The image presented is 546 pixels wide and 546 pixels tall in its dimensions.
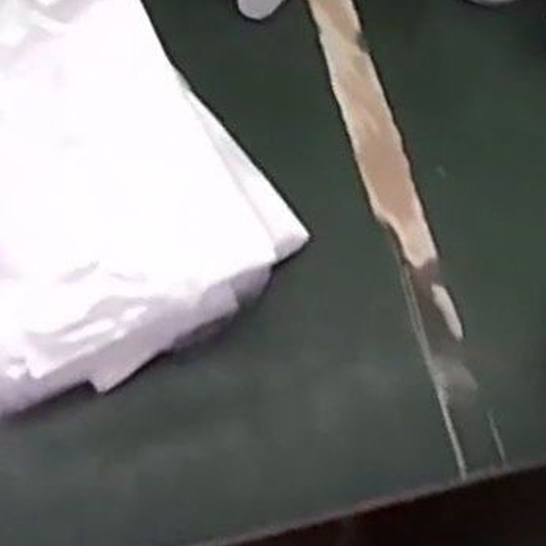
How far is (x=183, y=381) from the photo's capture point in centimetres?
52.7

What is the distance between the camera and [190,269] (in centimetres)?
48.9

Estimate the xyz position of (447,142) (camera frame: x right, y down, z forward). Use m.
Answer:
(0.102, -0.076, 0.562)

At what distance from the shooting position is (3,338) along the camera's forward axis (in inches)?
18.71

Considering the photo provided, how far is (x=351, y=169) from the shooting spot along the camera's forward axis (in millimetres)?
553

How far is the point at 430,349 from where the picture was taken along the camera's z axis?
52.3 centimetres

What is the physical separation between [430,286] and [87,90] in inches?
8.46

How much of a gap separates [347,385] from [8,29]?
0.875 feet

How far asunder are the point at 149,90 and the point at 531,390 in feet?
0.854

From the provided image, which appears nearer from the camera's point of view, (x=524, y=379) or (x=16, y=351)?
(x=16, y=351)

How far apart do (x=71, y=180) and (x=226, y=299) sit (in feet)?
0.325

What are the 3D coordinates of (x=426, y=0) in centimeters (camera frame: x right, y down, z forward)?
(9.7, -17.0, 59.3)

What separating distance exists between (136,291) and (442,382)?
169 millimetres

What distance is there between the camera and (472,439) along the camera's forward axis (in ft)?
1.686

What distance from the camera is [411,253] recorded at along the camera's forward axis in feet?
1.769

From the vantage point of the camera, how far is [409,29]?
23.14 inches

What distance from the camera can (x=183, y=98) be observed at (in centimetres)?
51.7

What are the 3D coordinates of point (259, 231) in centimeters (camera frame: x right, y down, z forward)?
(-0.7, -2.2, 49.5)

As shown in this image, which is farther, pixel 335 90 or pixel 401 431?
pixel 335 90

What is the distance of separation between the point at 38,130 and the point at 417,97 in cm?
22.5
